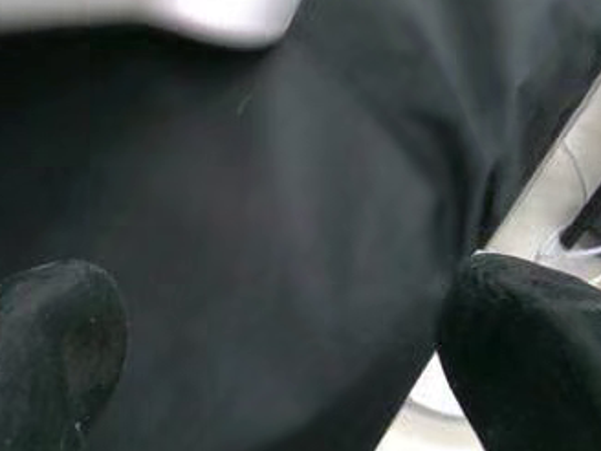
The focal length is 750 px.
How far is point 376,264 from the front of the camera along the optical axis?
17.6 cm

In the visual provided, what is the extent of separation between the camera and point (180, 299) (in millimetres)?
142

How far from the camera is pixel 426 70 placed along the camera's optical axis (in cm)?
20.5

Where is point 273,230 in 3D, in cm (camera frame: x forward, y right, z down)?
(15.8, -0.6, 0.1)

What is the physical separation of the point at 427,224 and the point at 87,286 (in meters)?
0.118

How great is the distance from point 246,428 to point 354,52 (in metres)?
0.108

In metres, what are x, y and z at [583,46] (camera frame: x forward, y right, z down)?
(0.284, 0.102, -0.065)

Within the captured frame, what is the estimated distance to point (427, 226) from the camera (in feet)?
0.626

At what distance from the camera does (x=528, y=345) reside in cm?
8.1

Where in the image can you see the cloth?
(226,217)

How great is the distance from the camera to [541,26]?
0.259 meters

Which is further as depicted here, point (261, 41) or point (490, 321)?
point (261, 41)

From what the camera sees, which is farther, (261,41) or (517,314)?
(261,41)

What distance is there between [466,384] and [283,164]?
81 millimetres

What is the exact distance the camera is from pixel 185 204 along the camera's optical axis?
15.1cm

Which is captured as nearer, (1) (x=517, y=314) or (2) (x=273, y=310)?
(1) (x=517, y=314)

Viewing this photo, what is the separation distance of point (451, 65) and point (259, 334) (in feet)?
0.343

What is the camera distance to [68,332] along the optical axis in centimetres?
8.1
